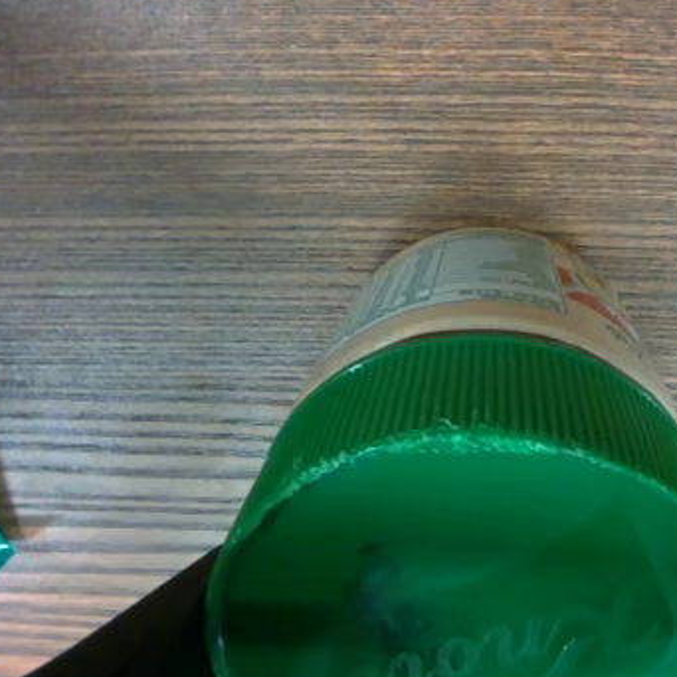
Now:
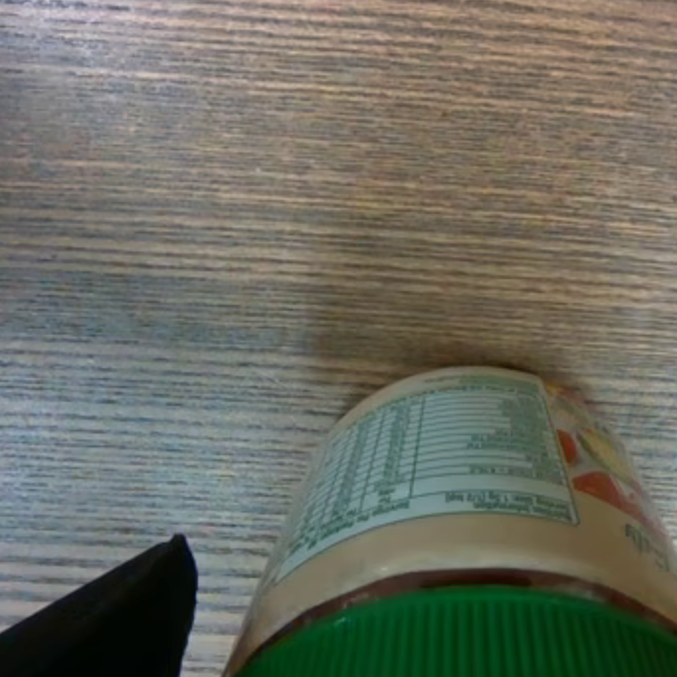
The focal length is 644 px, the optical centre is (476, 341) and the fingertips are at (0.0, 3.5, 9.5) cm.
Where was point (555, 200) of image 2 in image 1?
[554, 57]
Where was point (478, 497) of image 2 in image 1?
[484, 292]
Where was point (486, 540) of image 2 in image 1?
[488, 314]
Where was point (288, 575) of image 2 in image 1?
[333, 354]
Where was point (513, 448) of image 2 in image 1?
[517, 270]
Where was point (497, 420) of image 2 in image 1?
[506, 255]
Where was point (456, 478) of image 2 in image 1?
[468, 283]
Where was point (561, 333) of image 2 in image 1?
[567, 183]
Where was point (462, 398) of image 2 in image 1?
[477, 243]
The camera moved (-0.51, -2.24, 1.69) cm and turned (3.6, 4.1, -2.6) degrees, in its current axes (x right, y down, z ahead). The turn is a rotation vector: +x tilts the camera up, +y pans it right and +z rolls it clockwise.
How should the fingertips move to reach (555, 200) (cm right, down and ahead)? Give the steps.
In image 1: (554, 57)
Lens distortion: small
Corrected for the turn = (554, 57) rotated by (-3.6, -4.1, 2.6) degrees = (518, 108)
Disparity in y = 108 - 200 = -92 px
Pixels from centre = 108 - 341 = -233 px
Depth = (focal length * move down - pixels from centre * move ahead) / disparity = (644 * (-2.24) - (-233) * 1.69) / (-92) = (-1442.56 - (-393.77)) / (-92) = -1048.79 / (-92) = 11.4 cm
Right of the camera = (x - centre x) * depth / focal length = (555 - 476) * 11.4 / 644 = 1.4 cm
Down from the camera = (y - centre y) * depth / focal length = (200 - 341) * 11.4 / 644 = -2.5 cm
Offset = (right, down, depth) - fingertips = (1.4, -2.5, 11.4) - (0.0, 3.5, 9.5) = (1.4, -6.0, 1.9) cm
Between the fingers? no
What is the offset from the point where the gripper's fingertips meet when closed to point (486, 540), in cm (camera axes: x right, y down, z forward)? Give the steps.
In image 1: (488, 314)
Lens distortion: small
Corrected for the turn = (488, 314) rotated by (-3.6, -4.1, 2.6) degrees = (442, 354)
Disparity in y = 354 - 540 = -186 px
Pixels from centre = 354 - 341 = 13 px
Depth = (focal length * move down - pixels from centre * move ahead) / disparity = (644 * (-2.24) - 13 * 1.69) / (-186) = (-1442.56 - 21.97) / (-186) = -1464.53 / (-186) = 7.9 cm
Right of the camera = (x - centre x) * depth / focal length = (486 - 476) * 7.9 / 644 = 0.1 cm
Down from the camera = (y - centre y) * depth / focal length = (540 - 341) * 7.9 / 644 = 2.4 cm
Offset = (right, down, depth) - fingertips = (0.1, 2.4, 7.9) - (0.0, 3.5, 9.5) = (0.1, -1.1, -1.6) cm
Between the fingers? maybe
